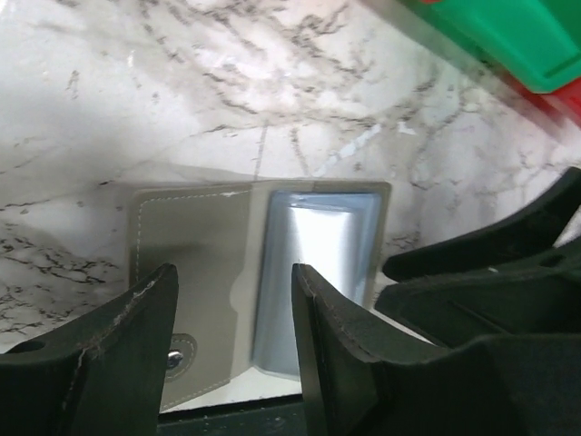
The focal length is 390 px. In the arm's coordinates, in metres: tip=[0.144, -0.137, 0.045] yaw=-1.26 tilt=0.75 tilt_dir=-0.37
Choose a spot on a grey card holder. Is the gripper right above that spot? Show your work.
Grey card holder: pixel (196, 226)
Spot straight below the gripper: (196, 241)
Offset right in the picture ~ 0.001 m
Offset up in the picture ~ 0.007 m
Picture right, in the arm's axes = (cos(yaw), sin(yaw)) = (cos(-1.26), sin(-1.26)) = (0.306, -0.952)
Picture up, in the arm's axes = (-sin(yaw), cos(yaw)) = (0.952, 0.306)
Move = offset right * picture right + offset up * picture up = 0.001 * (0.306, -0.952) + 0.007 * (0.952, 0.306) = (0.007, 0.001) m
Target = tip + move = (0.144, -0.137) + (0.007, 0.001) = (0.151, -0.136) m
Distance to move = sqrt(0.007**2 + 0.001**2) = 0.007 m
Lined up (within 0.02 m)? 0.007 < 0.02, so yes
